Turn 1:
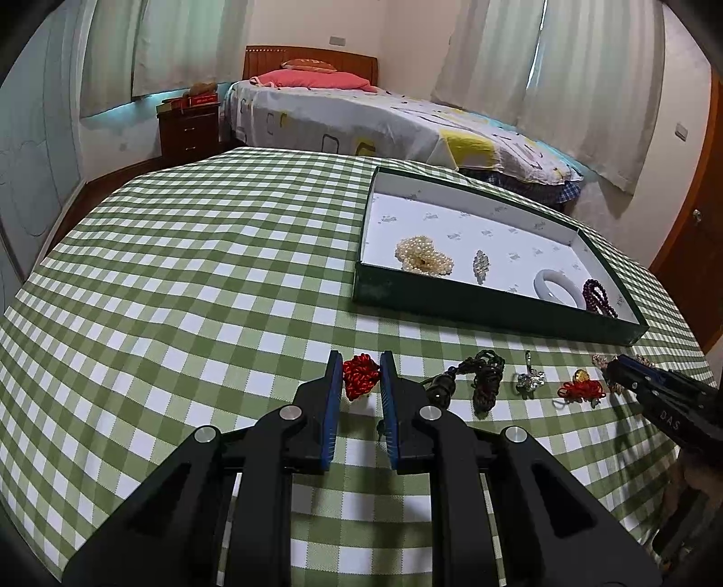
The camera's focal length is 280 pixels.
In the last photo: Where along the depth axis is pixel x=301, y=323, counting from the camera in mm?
177

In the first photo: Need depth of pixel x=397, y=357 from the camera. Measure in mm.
169

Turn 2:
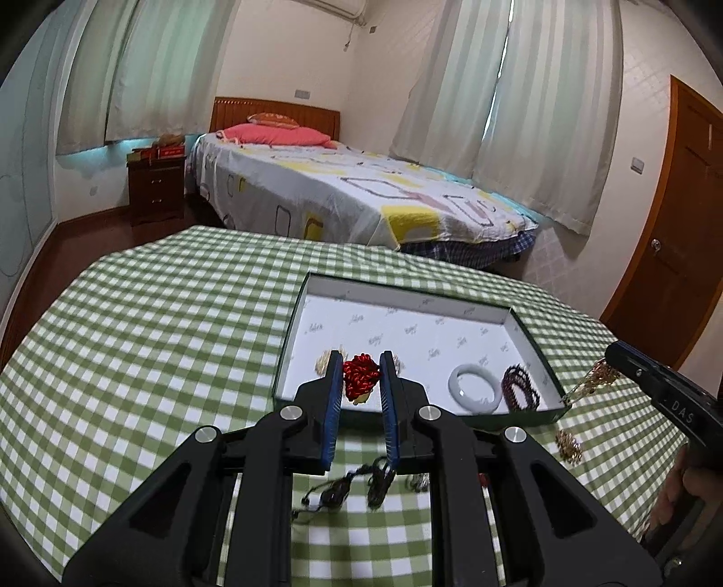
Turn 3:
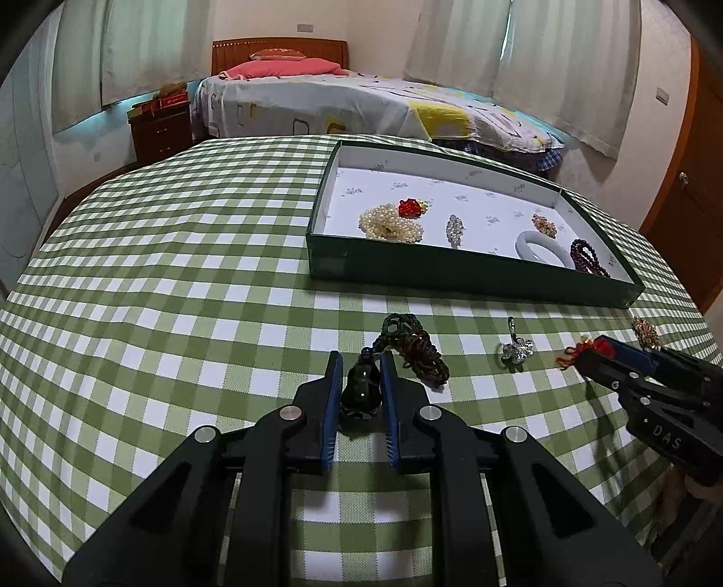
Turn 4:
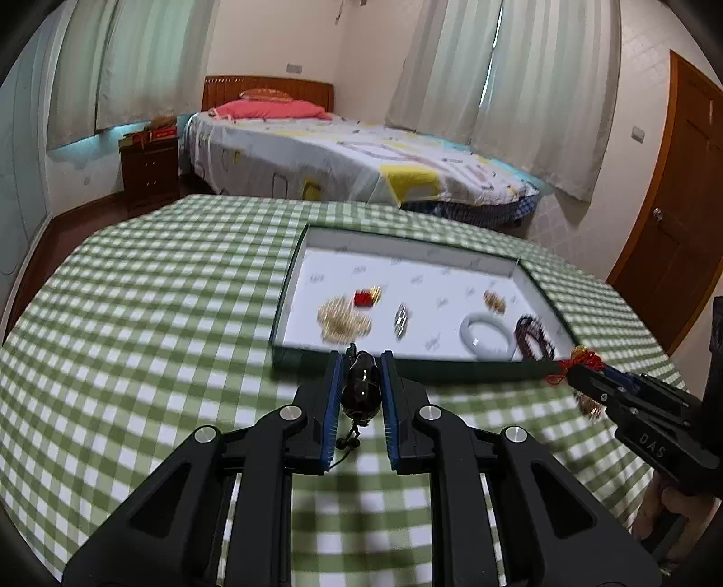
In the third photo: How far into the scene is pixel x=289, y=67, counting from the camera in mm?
1480

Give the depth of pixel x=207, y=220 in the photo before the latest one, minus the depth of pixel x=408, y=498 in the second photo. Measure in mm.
40

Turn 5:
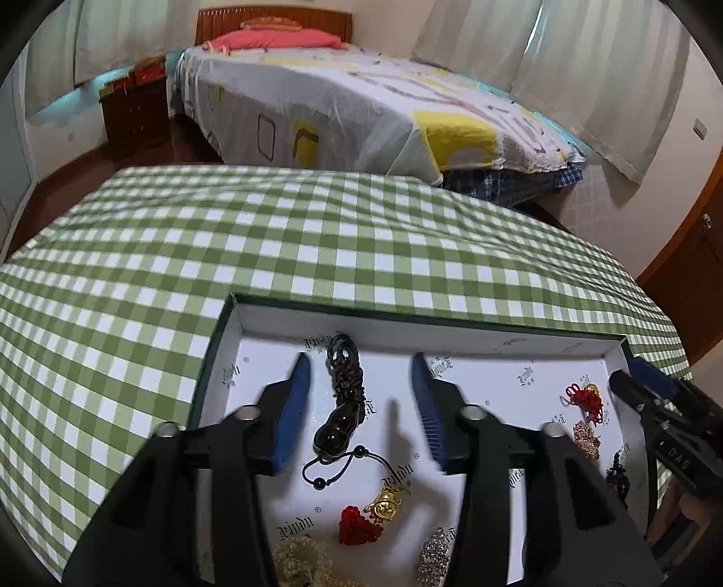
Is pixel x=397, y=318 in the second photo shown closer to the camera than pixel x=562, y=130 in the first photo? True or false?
True.

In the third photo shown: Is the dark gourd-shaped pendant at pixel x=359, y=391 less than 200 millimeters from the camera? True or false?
True.

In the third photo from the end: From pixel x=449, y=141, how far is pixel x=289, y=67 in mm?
1704

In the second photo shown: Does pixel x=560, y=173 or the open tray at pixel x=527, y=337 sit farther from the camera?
pixel x=560, y=173

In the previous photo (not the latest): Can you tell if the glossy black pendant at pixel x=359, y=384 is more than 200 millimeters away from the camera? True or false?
False.

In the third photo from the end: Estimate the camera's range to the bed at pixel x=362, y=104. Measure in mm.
557

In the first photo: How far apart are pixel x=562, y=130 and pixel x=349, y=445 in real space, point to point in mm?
1935

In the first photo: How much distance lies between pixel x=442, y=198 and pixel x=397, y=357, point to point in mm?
251

